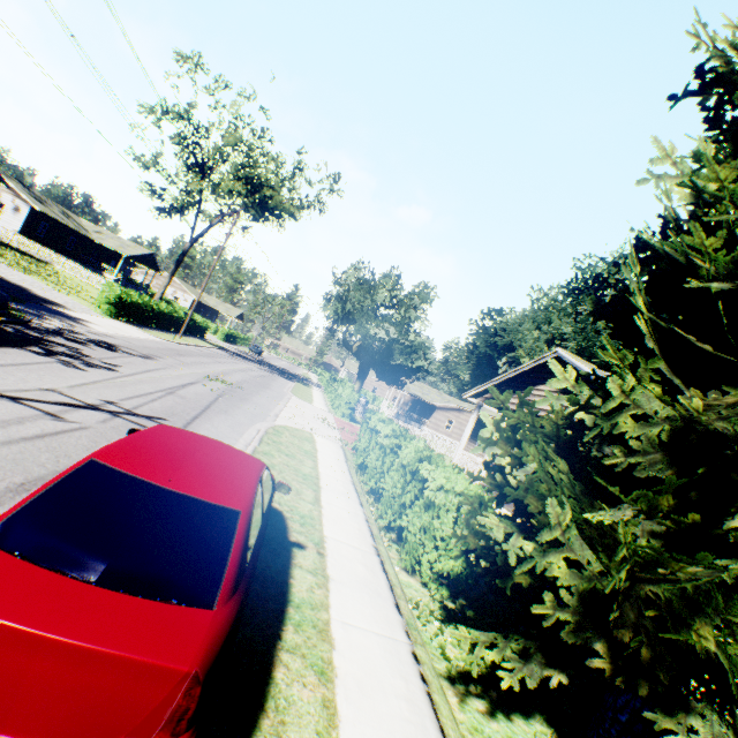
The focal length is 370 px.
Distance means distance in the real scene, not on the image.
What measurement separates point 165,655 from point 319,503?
6473 millimetres

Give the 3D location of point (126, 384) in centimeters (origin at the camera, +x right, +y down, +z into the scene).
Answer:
(-731, 47, 1112)

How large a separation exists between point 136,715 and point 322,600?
10.7 feet

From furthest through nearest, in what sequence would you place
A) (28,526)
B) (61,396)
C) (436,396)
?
(436,396) → (61,396) → (28,526)

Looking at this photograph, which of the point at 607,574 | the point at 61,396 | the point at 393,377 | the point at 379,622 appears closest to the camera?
the point at 607,574

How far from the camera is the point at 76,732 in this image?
1.90m

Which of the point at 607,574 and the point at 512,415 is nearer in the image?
the point at 607,574

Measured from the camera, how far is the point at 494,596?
7.79 meters

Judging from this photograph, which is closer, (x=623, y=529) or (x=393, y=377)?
(x=623, y=529)

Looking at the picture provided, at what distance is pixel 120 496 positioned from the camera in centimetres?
274

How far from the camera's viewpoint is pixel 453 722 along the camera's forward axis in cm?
389

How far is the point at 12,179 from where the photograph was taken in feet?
130

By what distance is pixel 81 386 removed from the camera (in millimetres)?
9188

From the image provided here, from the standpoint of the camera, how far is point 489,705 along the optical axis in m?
4.54

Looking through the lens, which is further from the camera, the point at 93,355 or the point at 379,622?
the point at 93,355

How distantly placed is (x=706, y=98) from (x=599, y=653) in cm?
712

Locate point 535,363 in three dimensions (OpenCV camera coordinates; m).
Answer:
(6.01, -0.19, 13.31)

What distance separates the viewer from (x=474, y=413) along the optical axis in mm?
17172

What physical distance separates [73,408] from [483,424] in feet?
76.9

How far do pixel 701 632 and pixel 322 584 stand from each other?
4259mm

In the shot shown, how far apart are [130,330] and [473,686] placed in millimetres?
25136

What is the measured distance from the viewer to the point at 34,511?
245 cm

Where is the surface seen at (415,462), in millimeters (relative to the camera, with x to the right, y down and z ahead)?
(1084, 2181, 8562)
